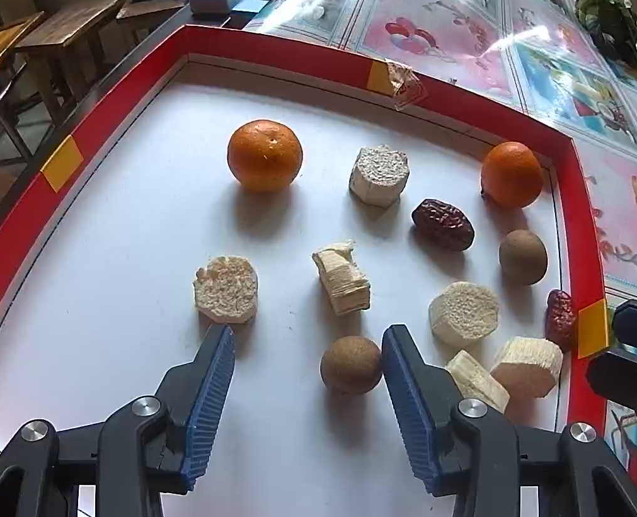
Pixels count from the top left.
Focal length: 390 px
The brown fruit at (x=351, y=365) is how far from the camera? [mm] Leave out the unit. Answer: 121
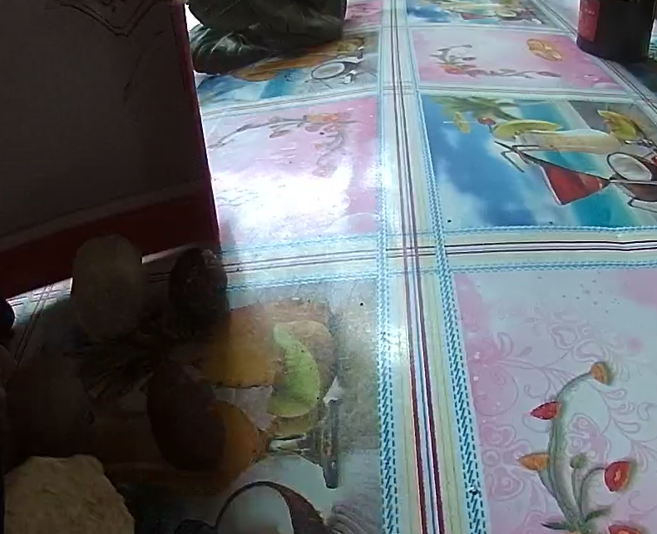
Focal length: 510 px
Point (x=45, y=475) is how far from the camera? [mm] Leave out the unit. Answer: 91
